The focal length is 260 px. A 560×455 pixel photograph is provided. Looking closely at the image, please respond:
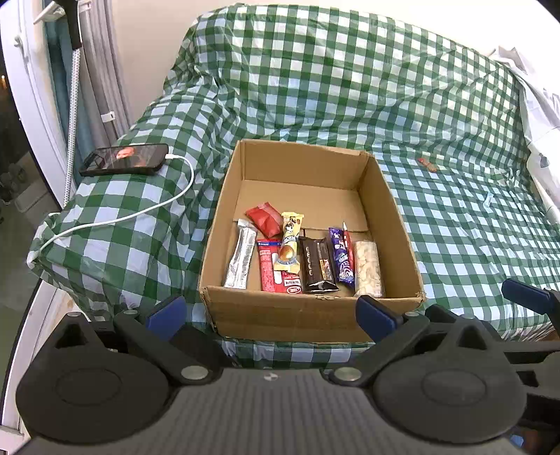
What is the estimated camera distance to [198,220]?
0.516 metres

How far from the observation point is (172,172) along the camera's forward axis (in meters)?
0.413

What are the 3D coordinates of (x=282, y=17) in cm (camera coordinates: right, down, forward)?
(3.0, -61.6, 55.1)

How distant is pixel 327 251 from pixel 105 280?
0.336 metres

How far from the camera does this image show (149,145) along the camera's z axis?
1.322 feet

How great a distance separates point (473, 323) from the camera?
74 millimetres

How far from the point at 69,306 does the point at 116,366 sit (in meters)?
1.111

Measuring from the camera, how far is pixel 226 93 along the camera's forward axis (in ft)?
2.171

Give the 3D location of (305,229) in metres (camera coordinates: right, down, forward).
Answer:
(0.061, -0.009, 0.484)

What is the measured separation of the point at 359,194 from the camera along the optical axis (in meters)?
0.551

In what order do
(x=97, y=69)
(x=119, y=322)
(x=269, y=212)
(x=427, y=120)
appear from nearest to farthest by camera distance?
(x=119, y=322)
(x=269, y=212)
(x=97, y=69)
(x=427, y=120)

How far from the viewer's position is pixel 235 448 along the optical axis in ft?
0.117

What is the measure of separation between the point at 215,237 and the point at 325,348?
0.764 feet

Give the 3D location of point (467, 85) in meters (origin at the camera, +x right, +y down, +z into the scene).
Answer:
(0.664, -0.506, 0.589)

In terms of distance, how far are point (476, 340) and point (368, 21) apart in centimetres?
83.7

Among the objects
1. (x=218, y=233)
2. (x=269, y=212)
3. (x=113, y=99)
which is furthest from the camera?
(x=113, y=99)

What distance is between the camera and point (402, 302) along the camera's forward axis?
0.278 meters

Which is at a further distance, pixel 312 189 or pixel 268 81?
pixel 268 81

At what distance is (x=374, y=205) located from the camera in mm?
472

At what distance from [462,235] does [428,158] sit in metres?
0.322

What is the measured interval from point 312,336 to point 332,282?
0.292ft

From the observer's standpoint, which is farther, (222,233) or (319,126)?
(319,126)

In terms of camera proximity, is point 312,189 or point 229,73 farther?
point 229,73
